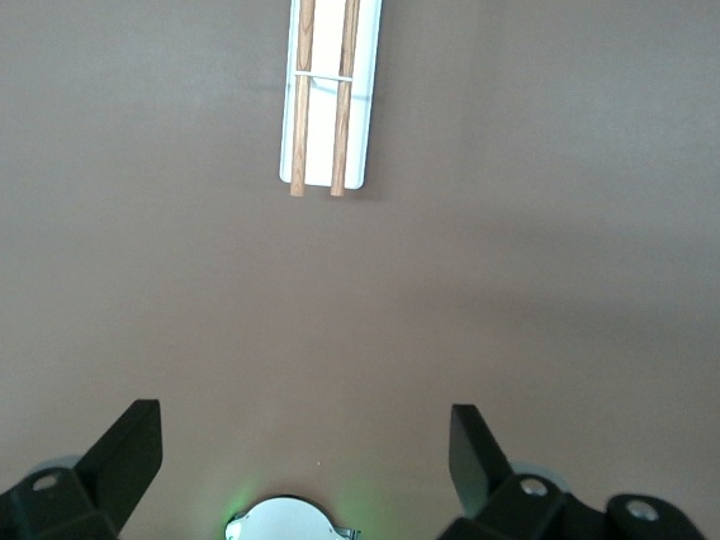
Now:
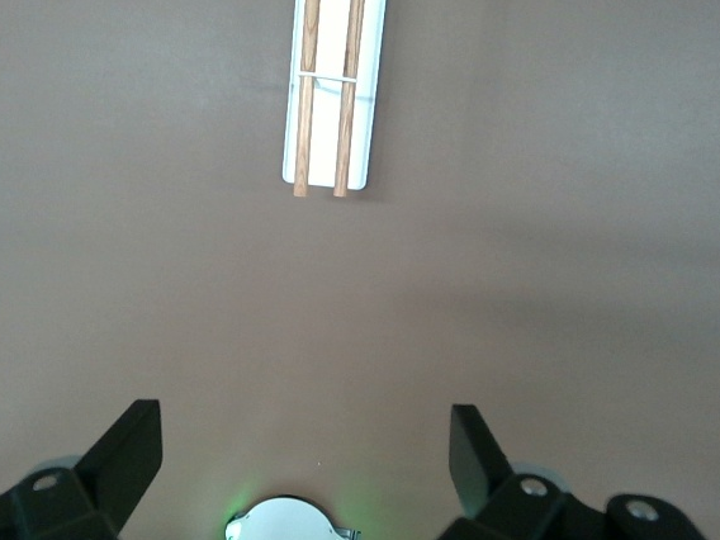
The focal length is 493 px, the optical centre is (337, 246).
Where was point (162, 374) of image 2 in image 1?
[161, 375]
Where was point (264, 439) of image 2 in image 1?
[263, 439]
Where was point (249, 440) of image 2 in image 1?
[248, 440]
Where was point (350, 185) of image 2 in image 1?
[347, 184]
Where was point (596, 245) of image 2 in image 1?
[594, 242]
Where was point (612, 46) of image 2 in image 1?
[609, 43]
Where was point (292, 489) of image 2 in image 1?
[292, 489]
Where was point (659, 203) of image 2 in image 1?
[657, 200]
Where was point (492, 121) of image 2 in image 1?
[489, 119]
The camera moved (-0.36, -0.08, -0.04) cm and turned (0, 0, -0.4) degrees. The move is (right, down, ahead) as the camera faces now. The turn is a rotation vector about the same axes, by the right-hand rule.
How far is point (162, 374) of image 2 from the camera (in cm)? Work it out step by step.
Match in image 1: (161, 375)
Lens distortion: small
Corrected for the turn = (161, 375) rotated by (0, 0, 0.4) degrees = (160, 374)
Parallax in x = 160 − 162 = -2 px, too small to triangulate
Estimated depth ≈ 69.4 cm
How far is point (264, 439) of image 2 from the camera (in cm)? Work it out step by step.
Match in image 1: (263, 439)
Lens distortion: small
Corrected for the turn = (263, 439) rotated by (0, 0, 0.4) degrees = (262, 438)
Parallax in x = 262 − 264 = -2 px, too small to triangulate
Estimated depth ≈ 70.3 cm
